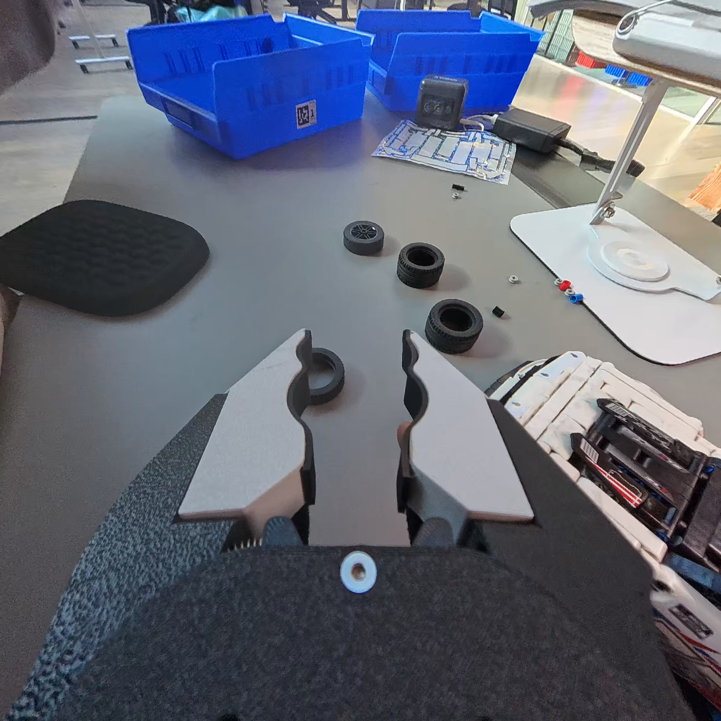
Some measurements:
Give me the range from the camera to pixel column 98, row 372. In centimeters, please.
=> 22.4
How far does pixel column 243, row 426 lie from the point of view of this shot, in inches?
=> 3.2
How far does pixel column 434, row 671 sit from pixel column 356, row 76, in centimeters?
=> 66.0
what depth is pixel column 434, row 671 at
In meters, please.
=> 0.040
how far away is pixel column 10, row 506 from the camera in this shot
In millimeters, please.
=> 172
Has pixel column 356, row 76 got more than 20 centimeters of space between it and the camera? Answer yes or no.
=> Yes
